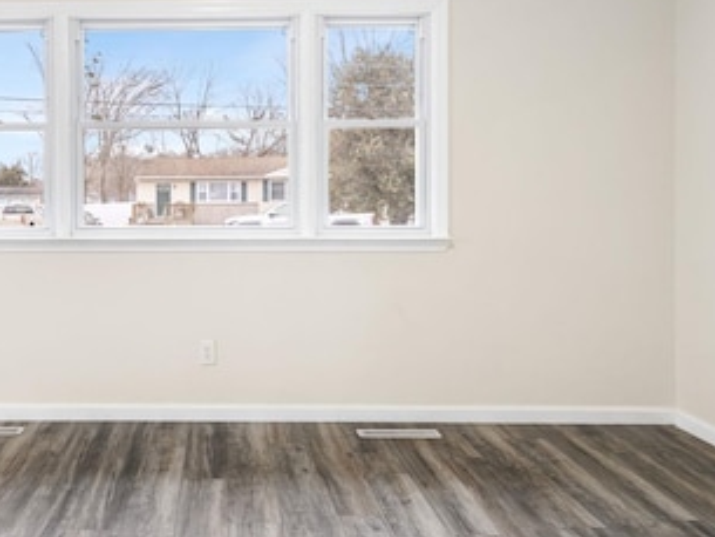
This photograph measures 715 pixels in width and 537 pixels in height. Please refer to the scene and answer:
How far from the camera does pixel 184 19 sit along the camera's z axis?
356 cm

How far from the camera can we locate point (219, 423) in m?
3.69

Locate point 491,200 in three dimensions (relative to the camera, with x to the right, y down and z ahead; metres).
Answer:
(0.67, -0.37, 3.88)

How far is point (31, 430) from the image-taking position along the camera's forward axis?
339 centimetres

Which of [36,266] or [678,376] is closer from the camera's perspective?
[36,266]

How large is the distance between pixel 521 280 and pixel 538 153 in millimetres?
672

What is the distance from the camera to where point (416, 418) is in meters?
3.90

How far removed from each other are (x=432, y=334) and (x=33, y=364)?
84.0 inches

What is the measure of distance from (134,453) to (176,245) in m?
1.07

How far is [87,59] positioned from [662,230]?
3200 millimetres

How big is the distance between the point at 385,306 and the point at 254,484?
126cm

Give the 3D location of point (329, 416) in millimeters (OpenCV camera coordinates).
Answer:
(-180, 770, 3819)

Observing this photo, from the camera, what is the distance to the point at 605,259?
13.2ft

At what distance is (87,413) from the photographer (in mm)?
3576

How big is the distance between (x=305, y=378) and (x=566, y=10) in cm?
237

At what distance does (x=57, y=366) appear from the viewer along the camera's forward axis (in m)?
3.55

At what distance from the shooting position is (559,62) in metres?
3.87

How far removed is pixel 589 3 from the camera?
12.7ft

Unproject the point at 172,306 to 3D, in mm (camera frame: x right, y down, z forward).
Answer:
(-1001, 201, 3640)
